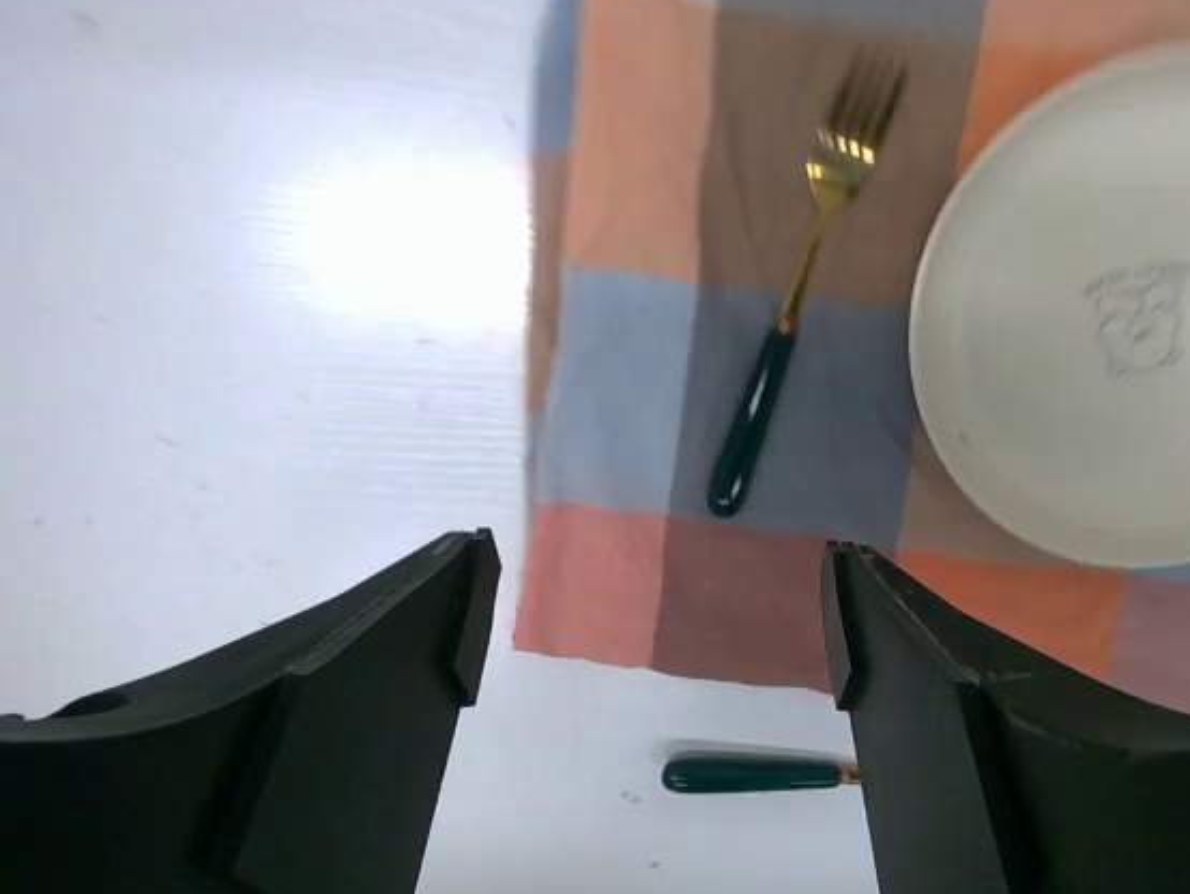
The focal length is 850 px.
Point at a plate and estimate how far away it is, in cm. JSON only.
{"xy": [1143, 304], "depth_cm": 34.0}
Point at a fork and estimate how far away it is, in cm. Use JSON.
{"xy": [851, 134], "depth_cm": 32.4}
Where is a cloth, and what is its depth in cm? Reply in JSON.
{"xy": [714, 48], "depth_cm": 31.3}
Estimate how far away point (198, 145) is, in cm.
33.7
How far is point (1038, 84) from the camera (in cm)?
31.9
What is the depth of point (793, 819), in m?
0.411
